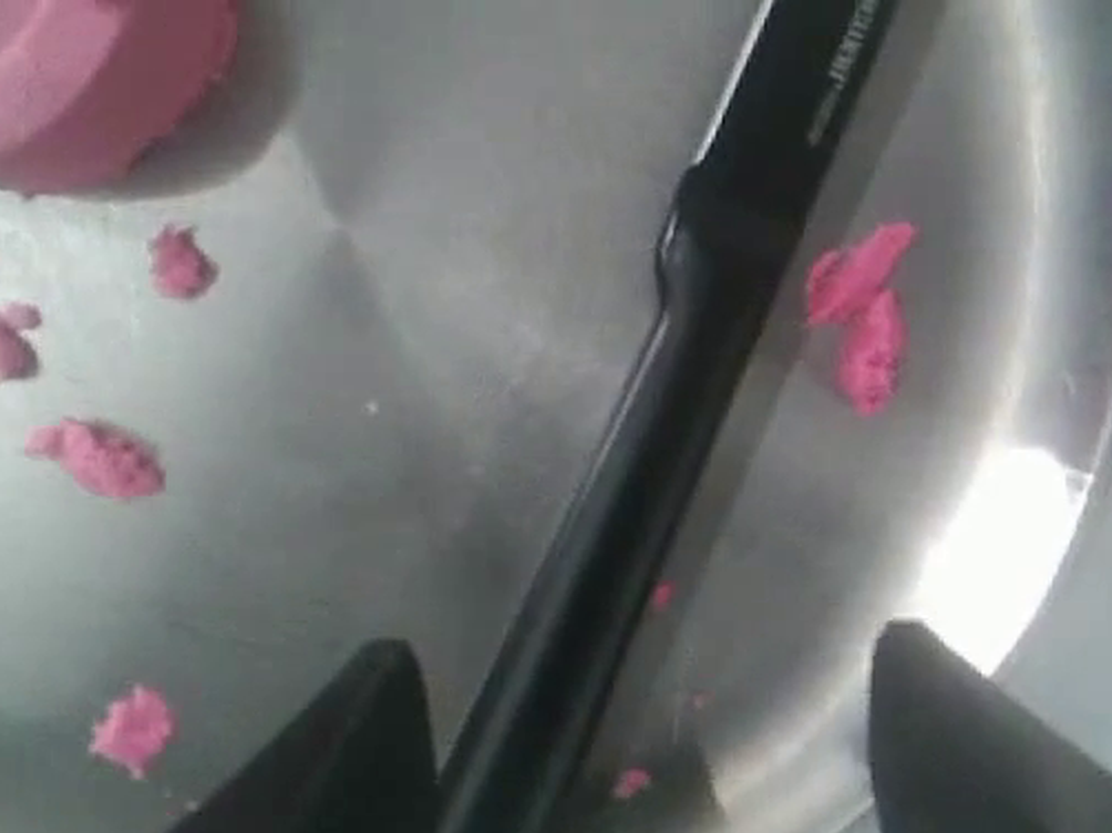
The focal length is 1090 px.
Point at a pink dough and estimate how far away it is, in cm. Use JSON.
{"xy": [103, 455], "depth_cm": 18.0}
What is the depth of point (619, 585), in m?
0.17
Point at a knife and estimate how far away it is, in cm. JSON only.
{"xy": [747, 193], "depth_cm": 17.2}
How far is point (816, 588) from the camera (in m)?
0.19
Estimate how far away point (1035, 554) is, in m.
0.19
